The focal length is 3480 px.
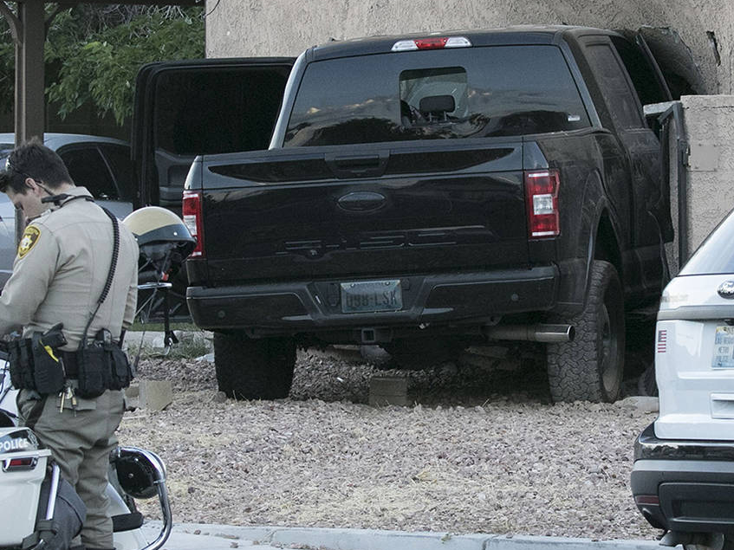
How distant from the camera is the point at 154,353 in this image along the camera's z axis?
28025mm

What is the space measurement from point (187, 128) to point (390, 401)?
530 cm

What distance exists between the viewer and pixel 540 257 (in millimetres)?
19948

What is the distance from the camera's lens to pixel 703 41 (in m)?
26.7

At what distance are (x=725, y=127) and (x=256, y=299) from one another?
13.8 ft

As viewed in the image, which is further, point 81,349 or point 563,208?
point 563,208

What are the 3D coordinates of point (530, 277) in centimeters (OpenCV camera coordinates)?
(94, 1, 1989)

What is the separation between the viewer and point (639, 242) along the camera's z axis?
23.2 metres

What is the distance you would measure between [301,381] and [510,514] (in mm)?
8644

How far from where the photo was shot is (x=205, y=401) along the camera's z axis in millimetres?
22880

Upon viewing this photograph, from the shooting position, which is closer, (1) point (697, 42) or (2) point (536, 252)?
(2) point (536, 252)

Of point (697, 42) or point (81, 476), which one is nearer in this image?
point (81, 476)

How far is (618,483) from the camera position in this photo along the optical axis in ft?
57.8

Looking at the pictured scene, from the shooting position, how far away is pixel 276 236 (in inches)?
807

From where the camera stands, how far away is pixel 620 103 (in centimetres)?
2340

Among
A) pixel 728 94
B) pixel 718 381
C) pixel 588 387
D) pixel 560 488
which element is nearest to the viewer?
pixel 718 381

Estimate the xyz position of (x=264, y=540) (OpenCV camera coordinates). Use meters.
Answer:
(-0.49, 1.28, 16.78)

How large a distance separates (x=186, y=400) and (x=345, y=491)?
5.21 m

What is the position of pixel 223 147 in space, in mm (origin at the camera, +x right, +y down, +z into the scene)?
(-1132, -1003, 27401)

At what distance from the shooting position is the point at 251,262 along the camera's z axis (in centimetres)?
2063

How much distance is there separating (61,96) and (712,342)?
32.4m

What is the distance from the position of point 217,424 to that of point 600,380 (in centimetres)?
237

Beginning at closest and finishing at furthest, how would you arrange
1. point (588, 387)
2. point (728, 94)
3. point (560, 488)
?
point (560, 488)
point (588, 387)
point (728, 94)
